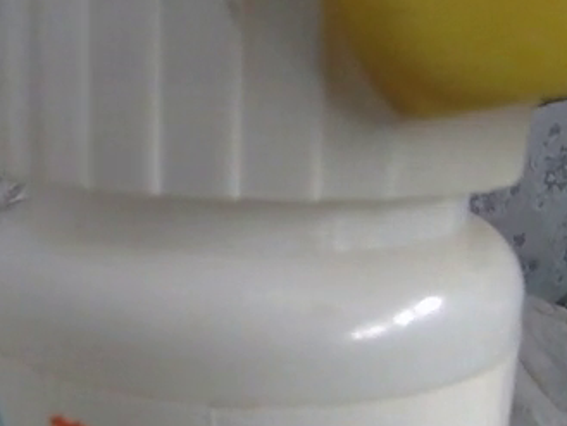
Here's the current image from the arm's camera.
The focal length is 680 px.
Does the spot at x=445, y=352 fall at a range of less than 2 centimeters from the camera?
No.
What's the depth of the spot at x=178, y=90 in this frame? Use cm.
4.1 centimeters.
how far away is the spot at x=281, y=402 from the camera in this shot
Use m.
0.043 meters.
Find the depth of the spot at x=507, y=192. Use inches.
26.1 inches.
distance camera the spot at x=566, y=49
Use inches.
1.2 inches.
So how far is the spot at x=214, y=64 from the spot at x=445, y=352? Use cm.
2.5 centimeters.
